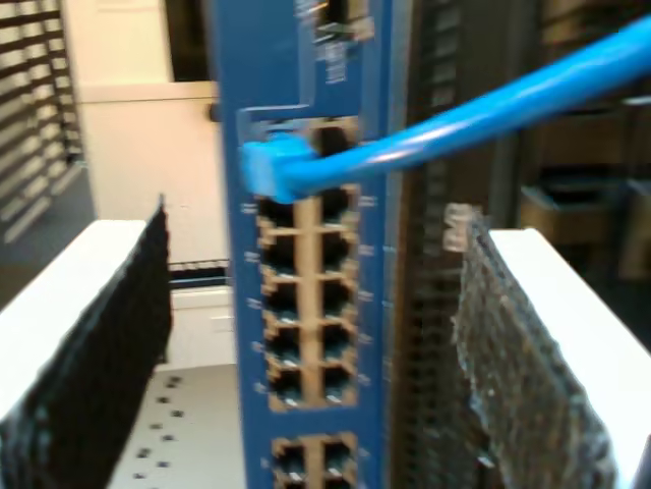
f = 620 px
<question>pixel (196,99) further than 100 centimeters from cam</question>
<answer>yes</answer>
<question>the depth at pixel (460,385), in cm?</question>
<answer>approx. 18.6 centimeters</answer>
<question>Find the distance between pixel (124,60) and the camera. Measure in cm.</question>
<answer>approx. 218.2 centimeters</answer>
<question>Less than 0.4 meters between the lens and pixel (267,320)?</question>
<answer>yes</answer>
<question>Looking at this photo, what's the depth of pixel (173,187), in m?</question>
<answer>approx. 2.411 meters</answer>
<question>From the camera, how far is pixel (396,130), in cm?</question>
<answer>approx. 15.4 centimeters</answer>
